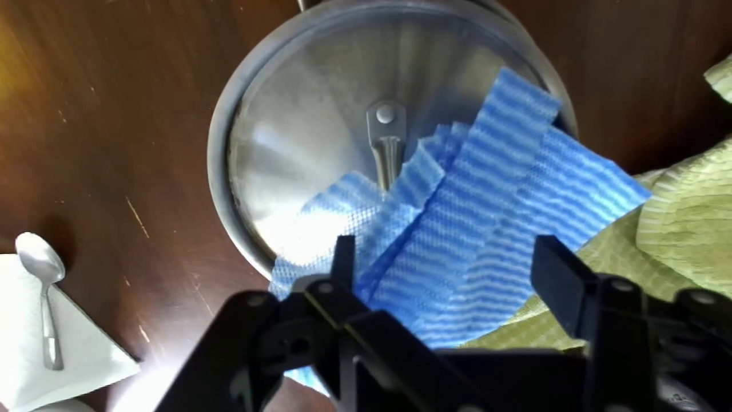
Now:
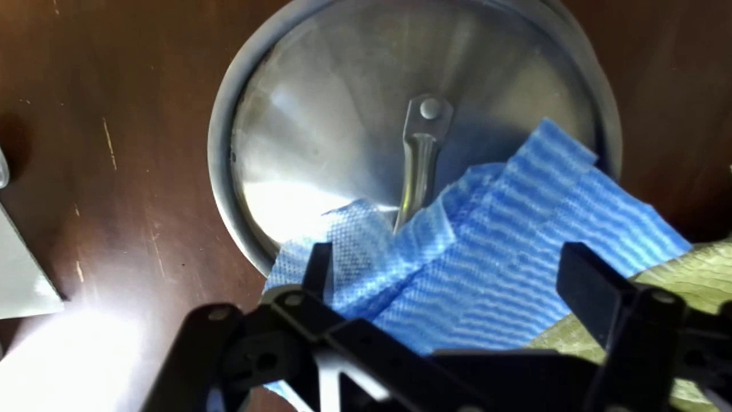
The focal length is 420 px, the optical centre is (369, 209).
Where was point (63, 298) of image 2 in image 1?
[137, 360]
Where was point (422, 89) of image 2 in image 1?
[375, 99]
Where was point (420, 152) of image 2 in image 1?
[387, 154]
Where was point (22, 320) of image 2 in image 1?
[108, 388]
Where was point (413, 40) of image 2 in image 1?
[354, 60]
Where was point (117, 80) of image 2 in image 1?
[128, 161]
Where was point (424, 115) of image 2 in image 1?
[382, 121]
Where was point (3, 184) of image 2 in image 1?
[61, 276]
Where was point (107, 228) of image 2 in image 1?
[156, 290]
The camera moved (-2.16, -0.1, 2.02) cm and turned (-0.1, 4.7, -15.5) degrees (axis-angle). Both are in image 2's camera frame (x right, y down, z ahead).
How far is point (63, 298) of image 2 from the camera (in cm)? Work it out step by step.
Same point in image 1: (137, 360)
Lens distortion: small
With the camera's turn undone = (137, 360) rotated by (0.1, -4.7, 15.5) degrees = (56, 291)
Parallax in x = 56 - 63 = -7 px, too small to triangulate
Estimated depth ≈ 35.7 cm
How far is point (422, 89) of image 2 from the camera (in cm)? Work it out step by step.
Same point in image 1: (375, 99)
Lens distortion: small
With the camera's turn undone = (375, 99) rotated by (0.1, -4.7, 15.5) degrees = (370, 99)
Parallax in x = 370 - 422 = -52 px
Pixels from centre = 370 - 369 = 1 px
Depth = (focal length · move right - pixels from centre · move ahead) / parallax = (420 · (-2.16) - 1 · 2.02) / (-52) = (-907.2 - 2.02) / (-52) = -909.22 / (-52) = 17.5 cm
